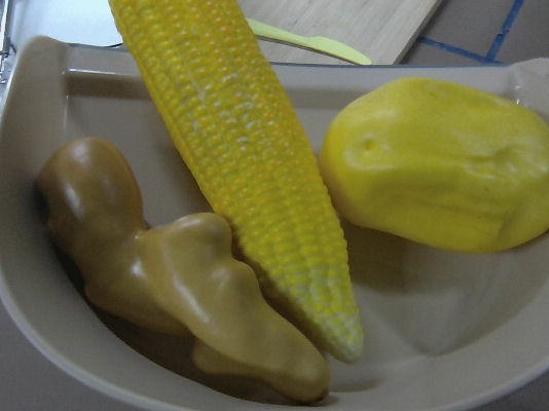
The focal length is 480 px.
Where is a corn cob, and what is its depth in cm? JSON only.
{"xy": [217, 92], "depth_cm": 17.1}
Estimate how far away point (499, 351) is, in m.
0.161
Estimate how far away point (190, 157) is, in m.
0.179
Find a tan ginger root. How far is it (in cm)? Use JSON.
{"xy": [158, 277], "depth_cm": 15.3}
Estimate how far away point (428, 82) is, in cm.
17.6
